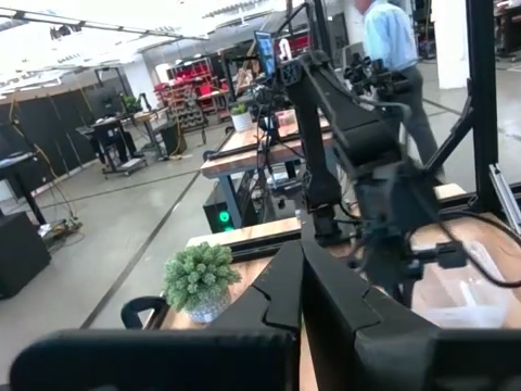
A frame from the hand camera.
(1) From this photo, how wide is the plant at <200, 273>? Reply in plain English.
Solution: I'd put it at 12.7 cm.
(2) In this picture, how far from the camera is the plant at <200, 273>? Reply in plain English.
Solution: Estimated at 61.3 cm.
